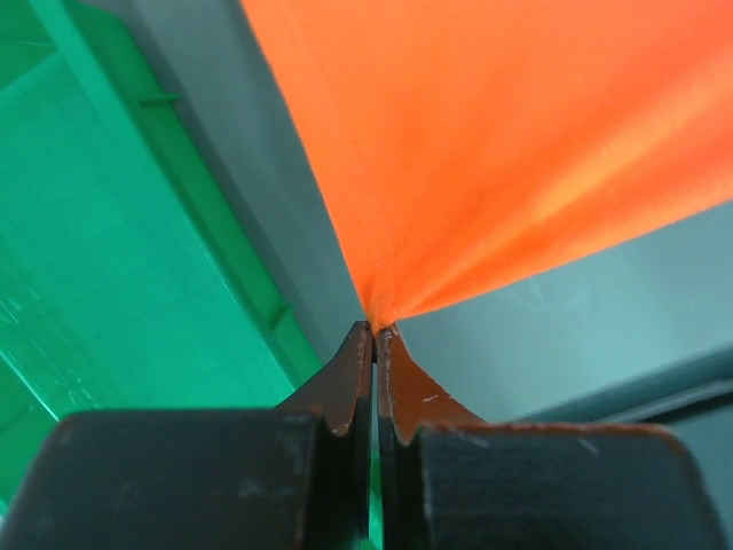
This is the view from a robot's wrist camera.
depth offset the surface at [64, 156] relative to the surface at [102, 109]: 8 cm
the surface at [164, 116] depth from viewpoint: 22 cm
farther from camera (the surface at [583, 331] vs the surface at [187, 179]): the surface at [583, 331]
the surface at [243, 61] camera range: 22 cm
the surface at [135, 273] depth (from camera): 28 cm
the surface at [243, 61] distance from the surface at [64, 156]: 12 cm
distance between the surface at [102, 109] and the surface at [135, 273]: 13 cm
